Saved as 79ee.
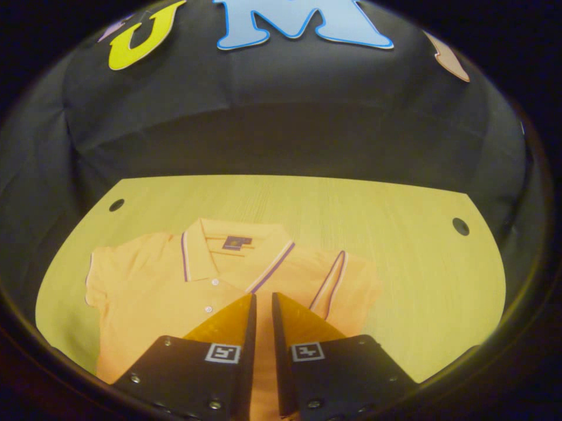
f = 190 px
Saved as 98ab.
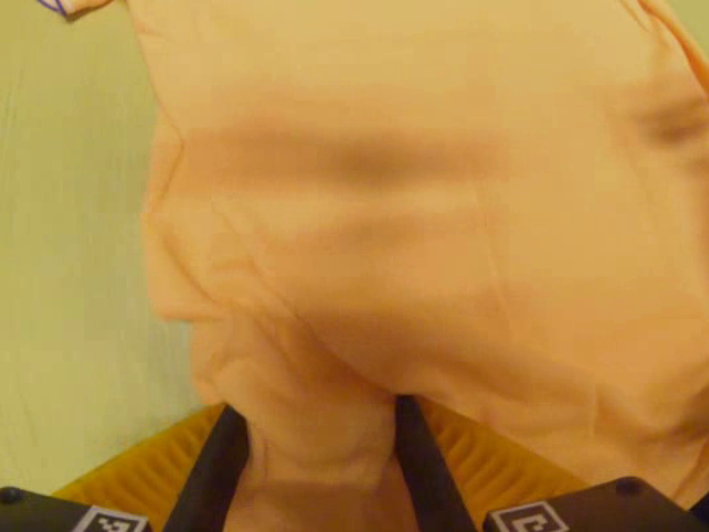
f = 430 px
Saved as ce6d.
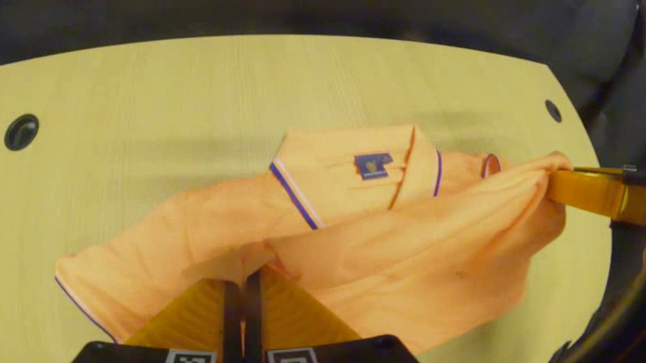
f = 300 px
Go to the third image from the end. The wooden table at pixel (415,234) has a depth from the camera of 29.6 centimetres.
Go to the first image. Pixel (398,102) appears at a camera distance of 29.3 centimetres.
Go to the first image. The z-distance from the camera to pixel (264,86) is 32.0 centimetres.
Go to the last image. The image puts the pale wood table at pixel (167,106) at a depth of 28.7 centimetres.
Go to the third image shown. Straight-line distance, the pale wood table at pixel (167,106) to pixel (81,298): 25.0 centimetres.
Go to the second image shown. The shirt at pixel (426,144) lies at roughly 16.0 centimetres from the camera.
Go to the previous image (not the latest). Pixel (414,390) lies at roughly 15.0 centimetres from the camera.
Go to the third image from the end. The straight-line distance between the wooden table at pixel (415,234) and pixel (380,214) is 8.8 centimetres.
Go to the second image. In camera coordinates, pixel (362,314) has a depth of 14.8 centimetres.
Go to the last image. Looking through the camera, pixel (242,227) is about 25.4 centimetres away.
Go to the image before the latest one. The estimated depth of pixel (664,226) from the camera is 16.1 centimetres.
